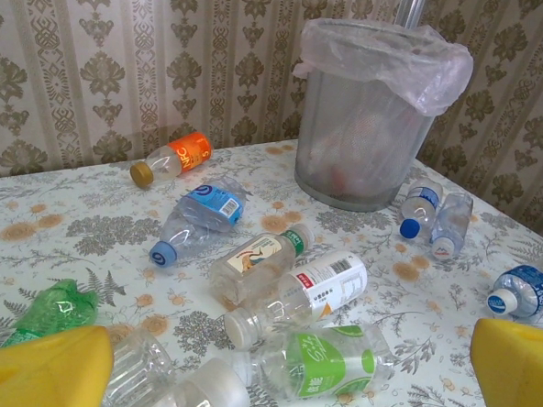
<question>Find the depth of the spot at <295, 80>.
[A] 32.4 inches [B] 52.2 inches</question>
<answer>A</answer>
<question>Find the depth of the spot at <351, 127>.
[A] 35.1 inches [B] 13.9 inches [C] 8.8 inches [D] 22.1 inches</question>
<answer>D</answer>
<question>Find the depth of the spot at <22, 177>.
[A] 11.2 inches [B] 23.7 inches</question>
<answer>B</answer>
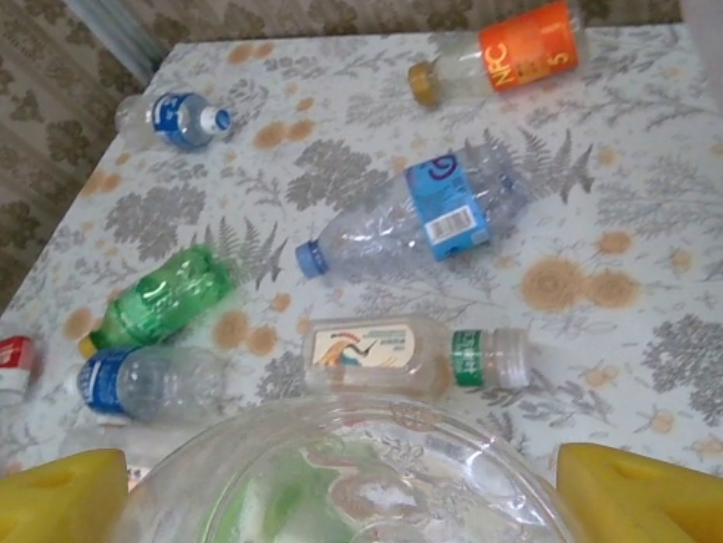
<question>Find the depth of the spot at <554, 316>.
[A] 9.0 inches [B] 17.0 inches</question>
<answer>B</answer>
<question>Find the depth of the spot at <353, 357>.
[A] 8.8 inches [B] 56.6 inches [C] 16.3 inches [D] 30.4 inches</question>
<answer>C</answer>
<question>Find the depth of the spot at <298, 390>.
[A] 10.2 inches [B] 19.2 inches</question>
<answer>B</answer>
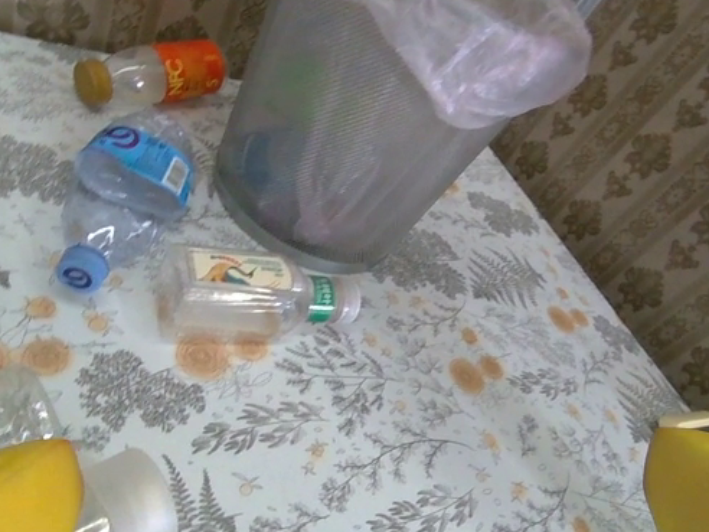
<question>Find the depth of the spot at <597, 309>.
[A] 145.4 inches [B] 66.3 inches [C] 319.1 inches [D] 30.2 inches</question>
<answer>D</answer>
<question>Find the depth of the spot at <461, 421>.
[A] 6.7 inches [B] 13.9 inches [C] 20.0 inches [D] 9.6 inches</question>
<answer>C</answer>
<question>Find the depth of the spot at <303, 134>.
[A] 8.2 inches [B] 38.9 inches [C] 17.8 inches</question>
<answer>C</answer>
